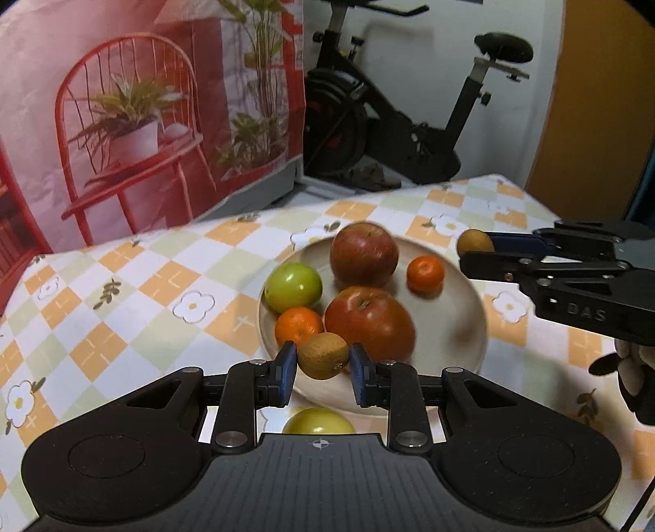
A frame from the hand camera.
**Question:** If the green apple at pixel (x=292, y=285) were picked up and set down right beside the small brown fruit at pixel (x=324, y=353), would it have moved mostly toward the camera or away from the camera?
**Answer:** toward the camera

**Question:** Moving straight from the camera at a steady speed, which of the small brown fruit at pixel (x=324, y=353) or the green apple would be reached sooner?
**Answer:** the small brown fruit

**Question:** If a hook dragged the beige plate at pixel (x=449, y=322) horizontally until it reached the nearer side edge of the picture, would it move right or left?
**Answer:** right

